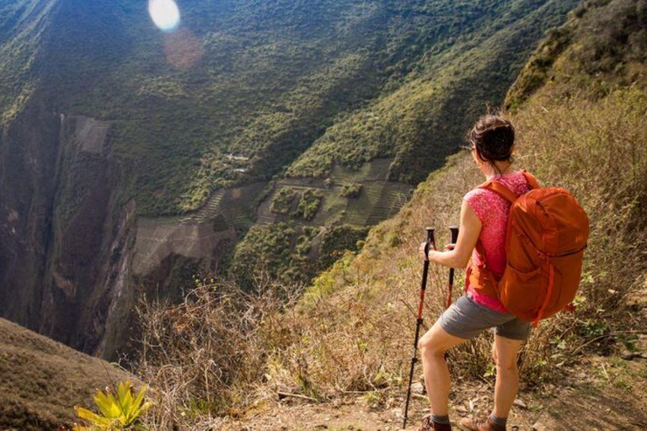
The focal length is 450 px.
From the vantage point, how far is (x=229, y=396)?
4.05m

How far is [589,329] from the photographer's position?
12.1ft

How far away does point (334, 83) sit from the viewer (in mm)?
42250

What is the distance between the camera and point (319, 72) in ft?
146

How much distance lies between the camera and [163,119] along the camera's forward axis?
43.5m

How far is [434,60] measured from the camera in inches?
1581

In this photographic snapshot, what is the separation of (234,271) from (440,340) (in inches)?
1080

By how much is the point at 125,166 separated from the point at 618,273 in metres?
42.5

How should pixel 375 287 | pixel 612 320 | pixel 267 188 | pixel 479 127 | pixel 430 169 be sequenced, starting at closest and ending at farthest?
pixel 479 127 < pixel 612 320 < pixel 375 287 < pixel 430 169 < pixel 267 188

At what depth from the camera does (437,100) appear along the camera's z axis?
3094cm

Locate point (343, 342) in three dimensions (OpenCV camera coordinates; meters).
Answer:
(0.18, 1.16, 4.09)

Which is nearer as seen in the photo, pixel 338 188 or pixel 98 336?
pixel 338 188

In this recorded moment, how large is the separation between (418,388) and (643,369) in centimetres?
165

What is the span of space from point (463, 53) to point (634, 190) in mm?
36220

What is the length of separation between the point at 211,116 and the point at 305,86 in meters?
9.50

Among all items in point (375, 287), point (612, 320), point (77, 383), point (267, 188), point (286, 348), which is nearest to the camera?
point (612, 320)

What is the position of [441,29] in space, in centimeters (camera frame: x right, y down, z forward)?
(1154, -1819, 4381)

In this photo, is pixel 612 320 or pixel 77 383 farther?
pixel 77 383

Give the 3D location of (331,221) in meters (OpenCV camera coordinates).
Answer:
(0.52, 0.41, 29.20)

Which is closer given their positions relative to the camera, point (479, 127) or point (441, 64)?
point (479, 127)

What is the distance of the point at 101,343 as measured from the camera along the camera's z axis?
118 ft

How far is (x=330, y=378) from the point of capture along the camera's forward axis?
3715 millimetres

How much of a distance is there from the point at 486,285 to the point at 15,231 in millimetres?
61830
